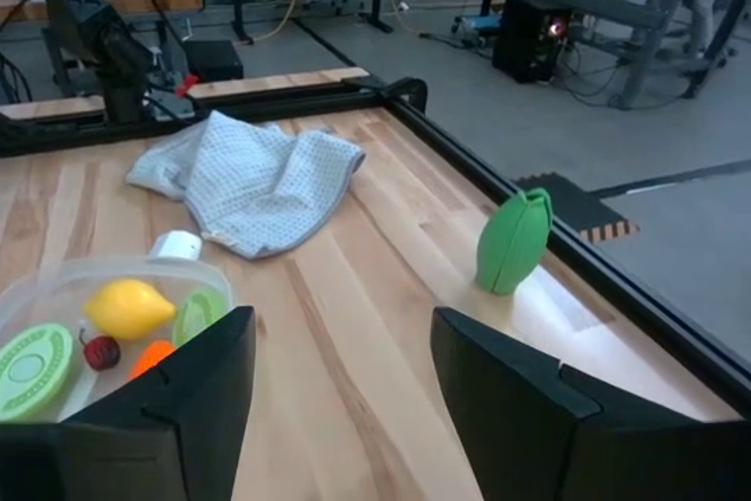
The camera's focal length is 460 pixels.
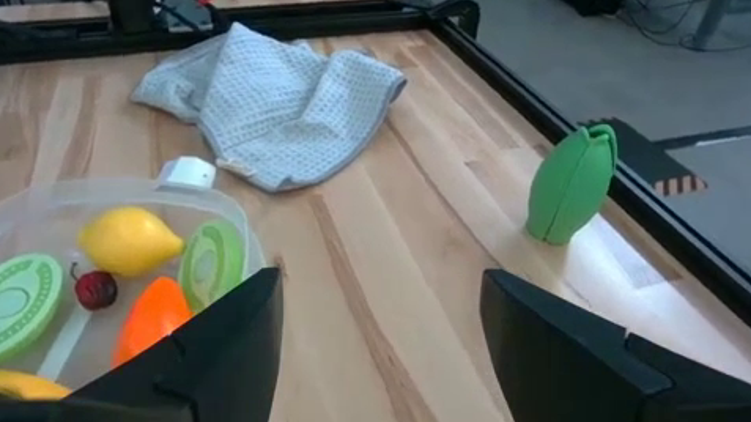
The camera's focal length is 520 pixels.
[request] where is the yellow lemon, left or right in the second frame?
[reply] left
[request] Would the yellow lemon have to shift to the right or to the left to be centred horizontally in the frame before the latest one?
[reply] right
